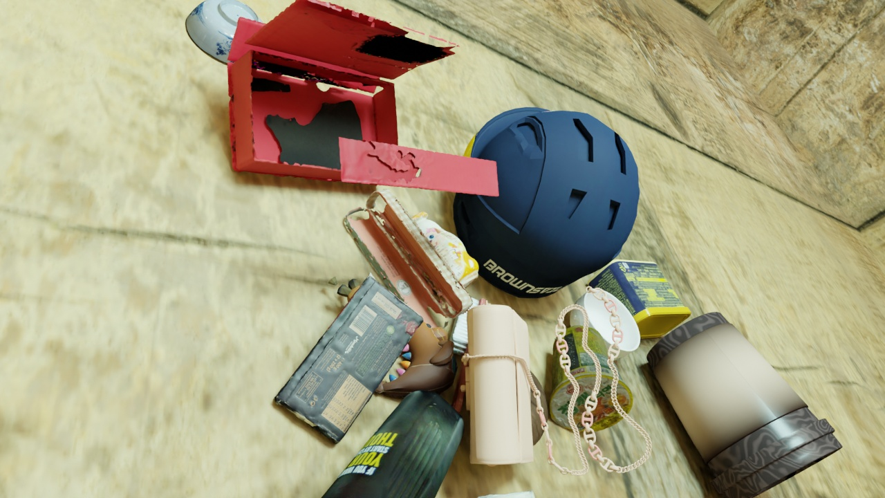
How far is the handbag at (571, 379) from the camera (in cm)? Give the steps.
Edge pixels: (560, 311), (642, 464)
Physical size ≈ 17.6 cm
Apparent size = √((642 - 560)² + (464 - 311)²) = 174 px
Focal length ≈ 630 px
Depth = focal length × physical size / apparent size = 630 × 17.6 / 174 = 63.7 cm
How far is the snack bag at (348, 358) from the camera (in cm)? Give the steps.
Edge pixels: (399, 299), (305, 421)
Physical size ≈ 14.9 cm
Apparent size = √((399 - 305)² + (421 - 299)²) = 154 px
Depth = focal length × physical size / apparent size = 630 × 14.9 / 154 = 61.0 cm
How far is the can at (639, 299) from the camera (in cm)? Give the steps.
Edge pixels: (611, 263), (675, 327)
Physical size ≈ 14.3 cm
Apparent size = √((675 - 611)² + (327 - 263)²) = 91 px
Depth = focal length × physical size / apparent size = 630 × 14.3 / 91 = 99.0 cm
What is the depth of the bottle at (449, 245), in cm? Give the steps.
Edge pixels: (422, 212), (474, 279)
Physical size ≈ 10.7 cm
Apparent size = √((474 - 422)² + (279 - 212)²) = 85 px
Depth = focal length × physical size / apparent size = 630 × 10.7 / 85 = 79.3 cm
